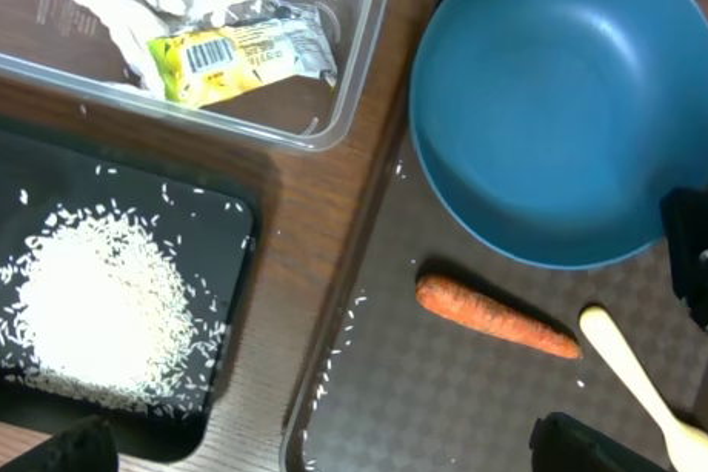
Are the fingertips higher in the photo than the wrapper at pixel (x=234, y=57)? No.
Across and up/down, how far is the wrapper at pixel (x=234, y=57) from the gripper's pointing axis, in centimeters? It's 5.0 cm left and 5.3 cm up in the gripper's frame.
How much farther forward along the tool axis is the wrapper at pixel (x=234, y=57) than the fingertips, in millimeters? 244 mm more.
